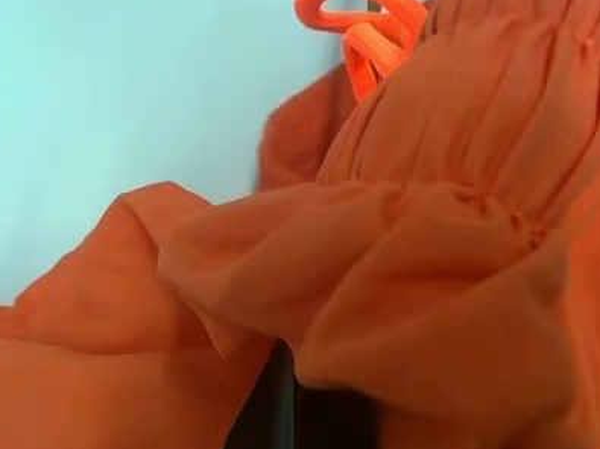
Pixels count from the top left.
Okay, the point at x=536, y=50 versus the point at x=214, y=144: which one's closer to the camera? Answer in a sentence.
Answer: Between the point at x=536, y=50 and the point at x=214, y=144, the one closer to the camera is the point at x=536, y=50.
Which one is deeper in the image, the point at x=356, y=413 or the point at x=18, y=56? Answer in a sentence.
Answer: Depth comparison of the point at x=18, y=56 and the point at x=356, y=413: the farther is the point at x=18, y=56.
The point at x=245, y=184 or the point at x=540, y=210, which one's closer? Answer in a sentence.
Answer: When the point at x=540, y=210 and the point at x=245, y=184 are compared by distance to the camera, the closer is the point at x=540, y=210.
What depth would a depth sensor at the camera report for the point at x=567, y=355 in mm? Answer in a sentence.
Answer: The distance between the lens and the point at x=567, y=355 is 69 millimetres.
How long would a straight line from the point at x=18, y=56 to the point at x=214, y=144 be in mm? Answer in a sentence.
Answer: The actual distance between the point at x=18, y=56 and the point at x=214, y=144 is close to 111 millimetres.
